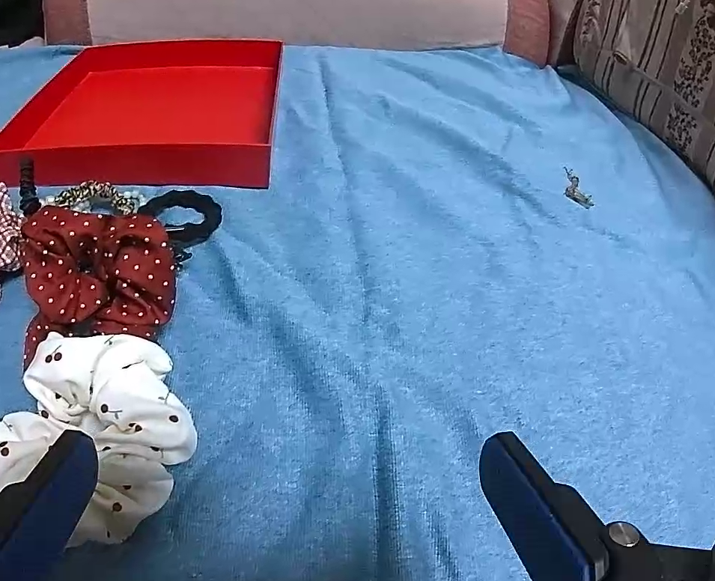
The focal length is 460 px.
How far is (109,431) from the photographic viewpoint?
0.472 feet

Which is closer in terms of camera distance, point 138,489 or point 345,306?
point 138,489

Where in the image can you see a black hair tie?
(186, 216)

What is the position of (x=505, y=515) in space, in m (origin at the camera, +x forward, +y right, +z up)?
(0.095, 0.036, -0.052)

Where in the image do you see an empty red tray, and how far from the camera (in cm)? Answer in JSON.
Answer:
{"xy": [119, 159], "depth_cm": 28.7}

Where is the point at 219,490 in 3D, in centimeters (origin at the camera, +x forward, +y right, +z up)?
(17.1, -5.5, -8.3)

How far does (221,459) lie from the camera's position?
0.181 meters

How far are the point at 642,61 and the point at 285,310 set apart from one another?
1.967 ft

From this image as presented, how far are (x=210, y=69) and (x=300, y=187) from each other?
246 millimetres

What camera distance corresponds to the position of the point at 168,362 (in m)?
0.173

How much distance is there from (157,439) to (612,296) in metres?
0.295

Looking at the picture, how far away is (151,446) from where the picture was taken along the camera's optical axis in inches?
5.84

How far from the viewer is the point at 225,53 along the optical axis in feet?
1.473

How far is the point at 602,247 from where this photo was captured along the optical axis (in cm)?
33.0

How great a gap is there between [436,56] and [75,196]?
522mm

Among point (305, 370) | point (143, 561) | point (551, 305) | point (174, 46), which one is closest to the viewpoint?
point (143, 561)

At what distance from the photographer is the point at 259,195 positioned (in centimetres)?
31.3

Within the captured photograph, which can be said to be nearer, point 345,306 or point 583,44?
point 345,306

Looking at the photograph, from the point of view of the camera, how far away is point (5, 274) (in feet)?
0.740
